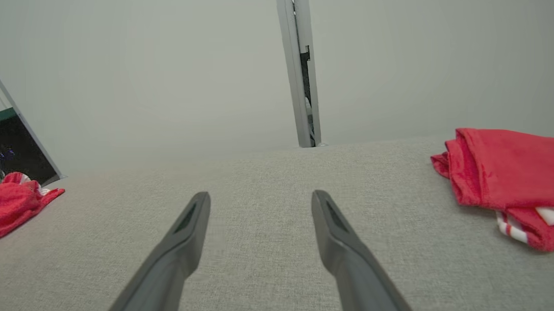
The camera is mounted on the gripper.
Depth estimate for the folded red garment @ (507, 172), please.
25.0 cm

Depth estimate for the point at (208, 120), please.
75.9 cm

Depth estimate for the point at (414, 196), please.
27.5 cm

